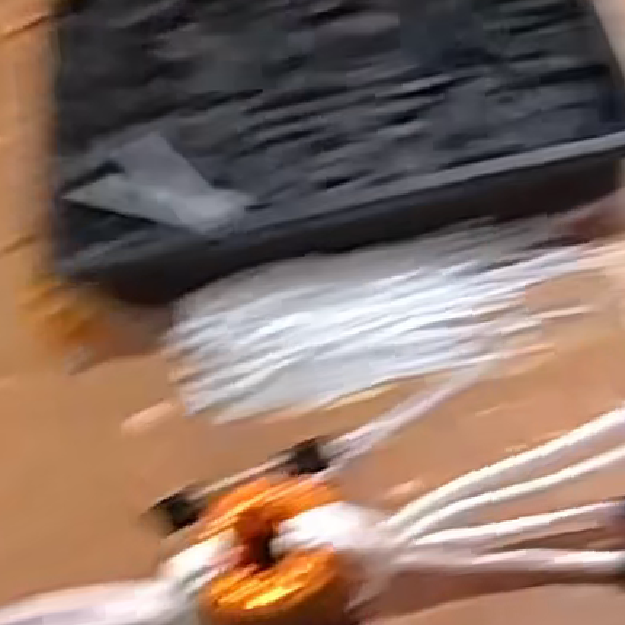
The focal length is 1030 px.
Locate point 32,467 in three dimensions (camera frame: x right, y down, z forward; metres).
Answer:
(-0.156, 0.089, 0.610)

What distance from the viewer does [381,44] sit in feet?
2.268

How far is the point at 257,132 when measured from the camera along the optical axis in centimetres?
67.8

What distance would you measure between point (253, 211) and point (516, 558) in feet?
0.852

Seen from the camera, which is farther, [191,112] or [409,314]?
[191,112]

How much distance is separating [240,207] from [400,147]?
0.351 feet

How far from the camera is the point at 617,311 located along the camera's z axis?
0.581 meters

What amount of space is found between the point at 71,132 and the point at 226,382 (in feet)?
0.628

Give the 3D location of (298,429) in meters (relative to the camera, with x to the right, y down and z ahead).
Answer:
(-0.007, 0.068, 0.599)

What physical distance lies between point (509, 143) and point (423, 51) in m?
0.092

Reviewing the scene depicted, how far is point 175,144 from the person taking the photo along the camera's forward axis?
67.8cm

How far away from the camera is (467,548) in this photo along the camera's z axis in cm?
50.6

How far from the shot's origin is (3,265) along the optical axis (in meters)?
0.681

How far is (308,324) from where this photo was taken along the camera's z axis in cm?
63.1

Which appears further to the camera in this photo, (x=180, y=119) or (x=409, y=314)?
(x=180, y=119)

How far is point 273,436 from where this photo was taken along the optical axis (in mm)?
599

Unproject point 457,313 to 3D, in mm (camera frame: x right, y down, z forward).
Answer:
(87, 1, 611)

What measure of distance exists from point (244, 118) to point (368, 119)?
8.1cm

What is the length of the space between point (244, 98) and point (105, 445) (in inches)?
9.55

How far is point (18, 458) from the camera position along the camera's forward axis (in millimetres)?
614
